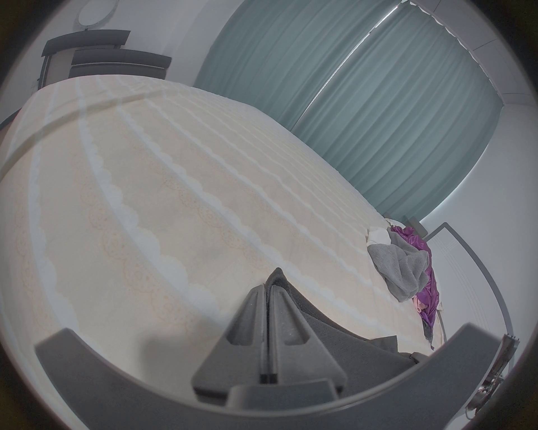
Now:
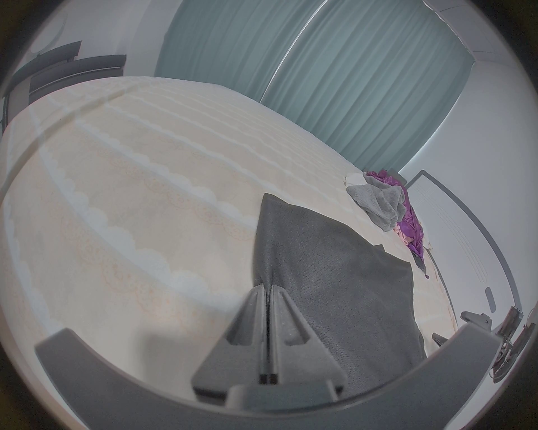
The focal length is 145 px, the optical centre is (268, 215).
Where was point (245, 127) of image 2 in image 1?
[266, 160]
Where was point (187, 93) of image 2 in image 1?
[215, 110]
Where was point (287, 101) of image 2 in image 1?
[318, 134]
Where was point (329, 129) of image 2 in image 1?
[356, 167]
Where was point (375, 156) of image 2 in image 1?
[398, 201]
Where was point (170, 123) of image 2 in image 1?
[175, 145]
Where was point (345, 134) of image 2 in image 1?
[371, 175]
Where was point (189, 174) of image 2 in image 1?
[165, 231]
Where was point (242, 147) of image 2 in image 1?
[254, 190]
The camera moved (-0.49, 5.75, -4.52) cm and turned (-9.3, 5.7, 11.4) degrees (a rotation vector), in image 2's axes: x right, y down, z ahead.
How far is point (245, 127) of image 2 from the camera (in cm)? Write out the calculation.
Same point in image 1: (266, 160)
Lens distortion: too large to triangulate
Depth ≈ 33.0 cm
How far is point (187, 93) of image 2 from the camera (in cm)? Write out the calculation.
Same point in image 1: (215, 110)
Lens distortion: too large to triangulate
Depth ≈ 35.1 cm
